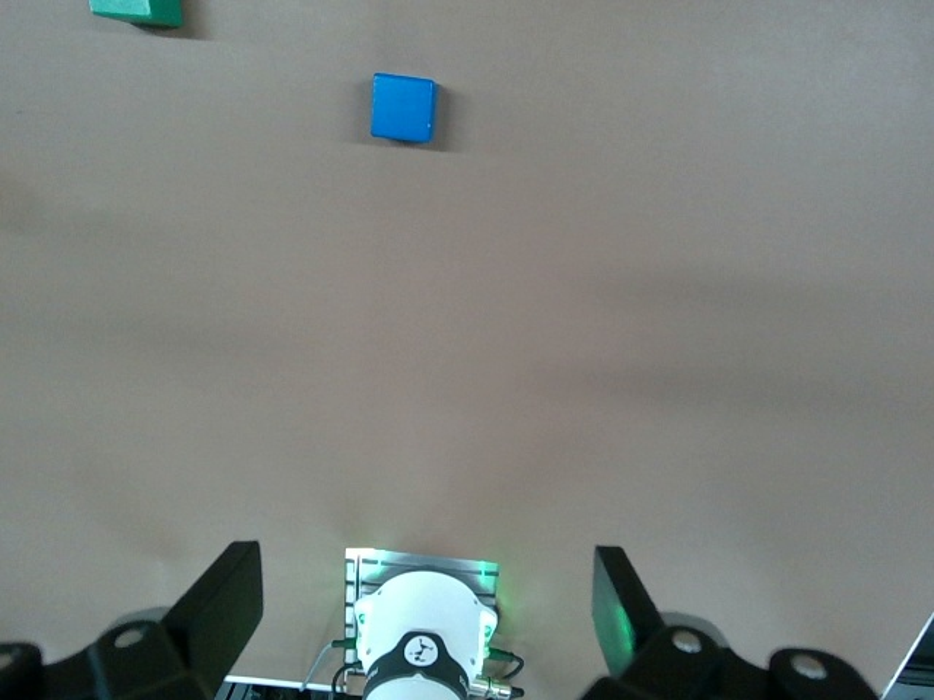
how much further forward from the jaw tips to the blue block seen at (403, 98)
a: 0.087 meters
b: 0.335 meters
c: 0.170 meters
b
